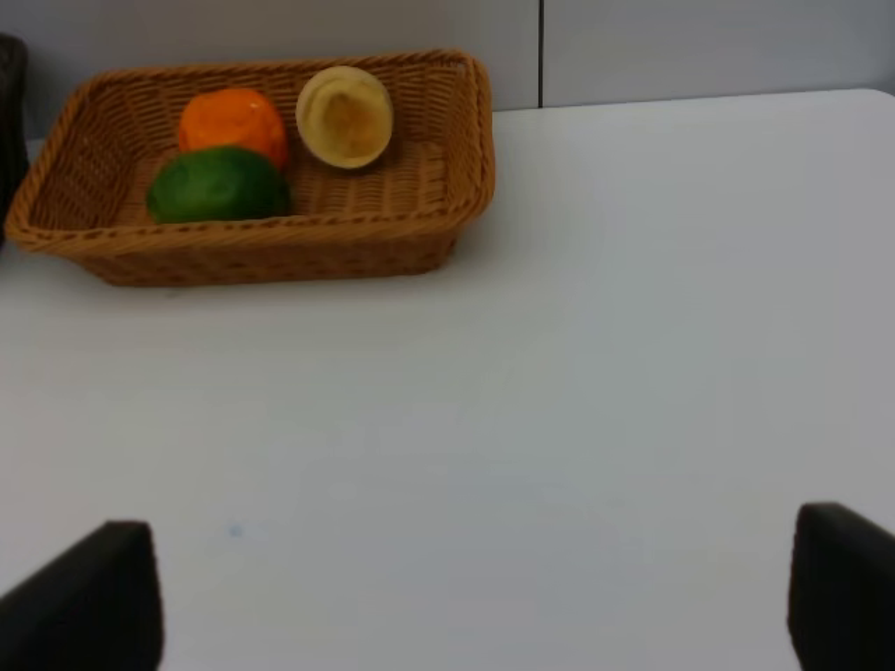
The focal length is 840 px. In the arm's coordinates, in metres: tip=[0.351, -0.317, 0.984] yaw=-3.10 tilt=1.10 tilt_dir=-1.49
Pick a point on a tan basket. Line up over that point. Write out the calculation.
Tan basket: pixel (393, 217)
Where the gripper would land: below the image
Error right in the image ≈ -0.050 m
Error up in the image ≈ 0.313 m
Image right, in the arm's axes = (cos(yaw), sin(yaw)) = (cos(-3.10), sin(-3.10)) = (-0.999, -0.042)
Image up, in the arm's axes = (-sin(yaw), cos(yaw)) = (0.042, -0.999)
Move = error right × image right + error up × image up = -0.050 × (-0.999, -0.042) + 0.313 × (0.042, -0.999) = (0.063, -0.311) m
New position = tip + move = (0.351, -0.317) + (0.063, -0.311) = (0.414, -0.628) m
Length of the move = √(0.063² + (-0.311)²) = 0.317 m
Lined up before the move (within 0.02 m)? 0.317 ≥ 0.02, so no
